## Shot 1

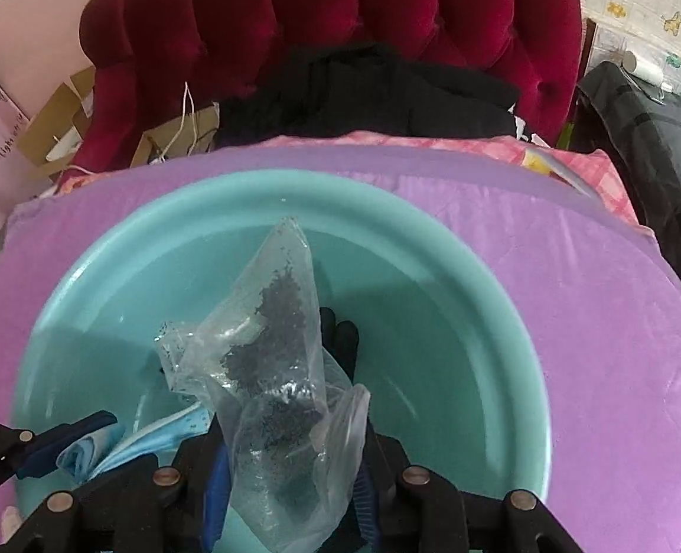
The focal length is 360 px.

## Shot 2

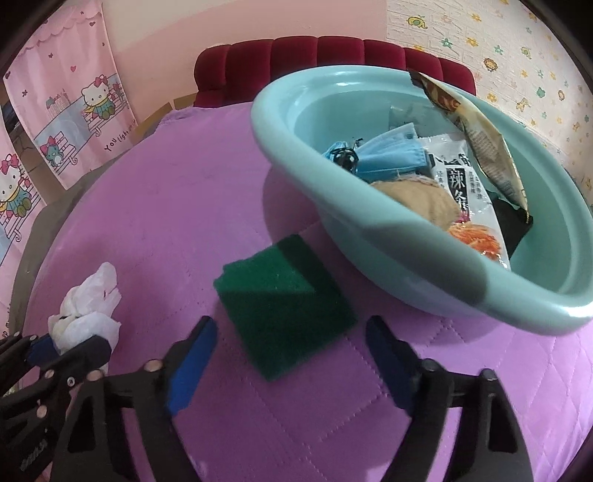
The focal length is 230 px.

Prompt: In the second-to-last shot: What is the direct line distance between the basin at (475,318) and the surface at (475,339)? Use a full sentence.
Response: The actual distance between the basin at (475,318) and the surface at (475,339) is close to 9 millimetres.

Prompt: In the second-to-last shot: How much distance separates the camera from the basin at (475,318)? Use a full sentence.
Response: Relative to the camera, the basin at (475,318) sits at a depth of 148 millimetres.

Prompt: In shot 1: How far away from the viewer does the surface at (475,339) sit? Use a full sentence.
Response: The surface at (475,339) has a depth from the camera of 149 millimetres.

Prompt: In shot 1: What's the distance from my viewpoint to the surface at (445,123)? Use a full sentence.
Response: Along the camera's viewing axis, the surface at (445,123) is 616 millimetres out.

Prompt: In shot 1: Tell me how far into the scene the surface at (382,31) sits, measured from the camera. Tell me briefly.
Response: The surface at (382,31) sits 672 millimetres from the camera.

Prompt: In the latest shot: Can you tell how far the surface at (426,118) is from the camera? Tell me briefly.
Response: The depth of the surface at (426,118) is 184 millimetres.

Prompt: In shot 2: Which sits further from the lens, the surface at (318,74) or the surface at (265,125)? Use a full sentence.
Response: Comparing how far the surface at (265,125) and the surface at (318,74) are from the camera, the farther is the surface at (318,74).

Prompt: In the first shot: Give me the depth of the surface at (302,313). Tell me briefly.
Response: The depth of the surface at (302,313) is 108 millimetres.

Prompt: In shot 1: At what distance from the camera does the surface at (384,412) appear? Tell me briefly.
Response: The depth of the surface at (384,412) is 207 millimetres.

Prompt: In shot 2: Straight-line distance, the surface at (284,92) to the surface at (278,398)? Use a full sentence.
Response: In the real scene, the surface at (284,92) and the surface at (278,398) are separated by 173 millimetres, point to point.

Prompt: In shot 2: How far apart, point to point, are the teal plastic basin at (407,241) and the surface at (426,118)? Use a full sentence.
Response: The vector from the teal plastic basin at (407,241) to the surface at (426,118) has a length of 235 millimetres.

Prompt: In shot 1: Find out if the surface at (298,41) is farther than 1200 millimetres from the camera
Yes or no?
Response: No

